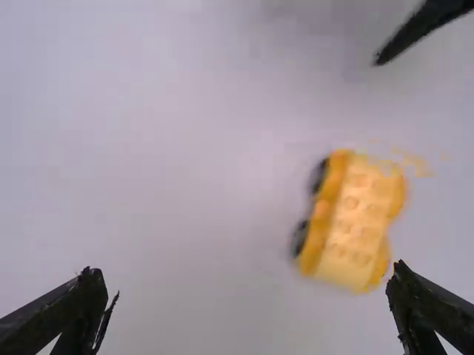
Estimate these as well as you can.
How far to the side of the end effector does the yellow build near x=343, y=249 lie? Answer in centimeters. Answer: That's 6.3 centimetres right.
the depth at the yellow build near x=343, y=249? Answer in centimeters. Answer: I'd estimate 18.4 centimetres.
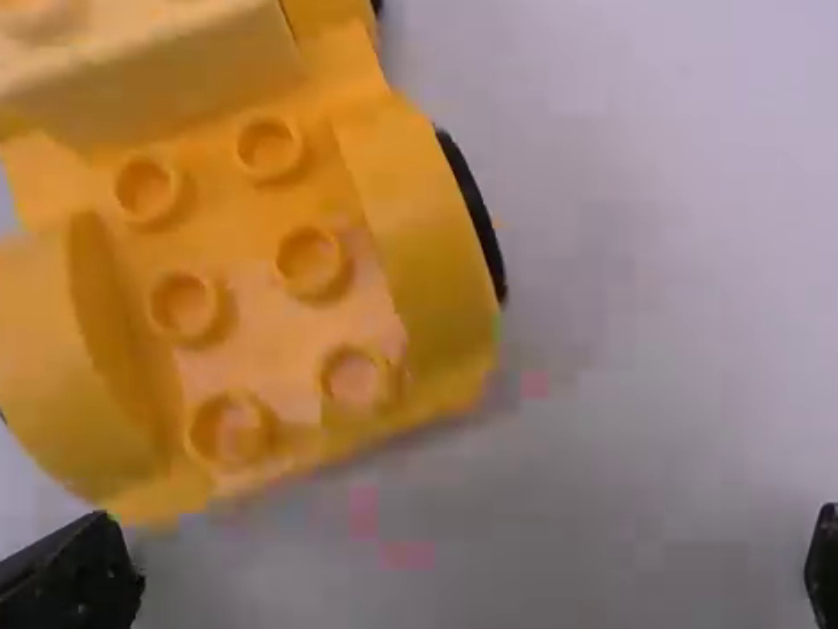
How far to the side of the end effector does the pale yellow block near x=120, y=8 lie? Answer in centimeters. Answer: That's 3.8 centimetres left.
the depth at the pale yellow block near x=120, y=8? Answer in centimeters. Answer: I'd estimate 7.4 centimetres.
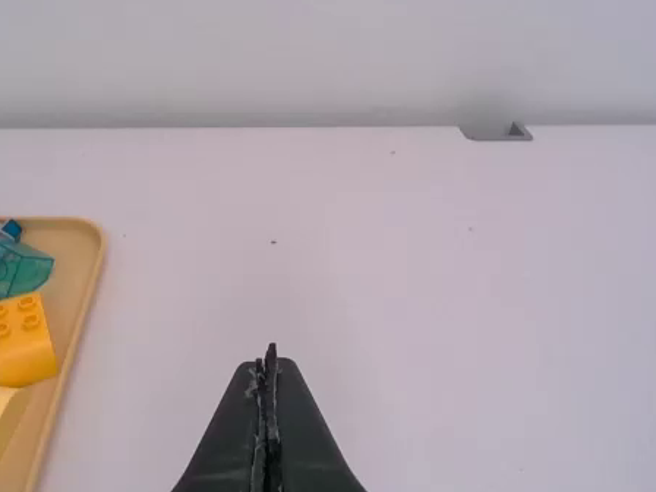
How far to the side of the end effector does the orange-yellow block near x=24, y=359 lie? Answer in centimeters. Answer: That's 12.6 centimetres left.
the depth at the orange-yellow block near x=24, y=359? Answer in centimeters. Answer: I'd estimate 30.9 centimetres.
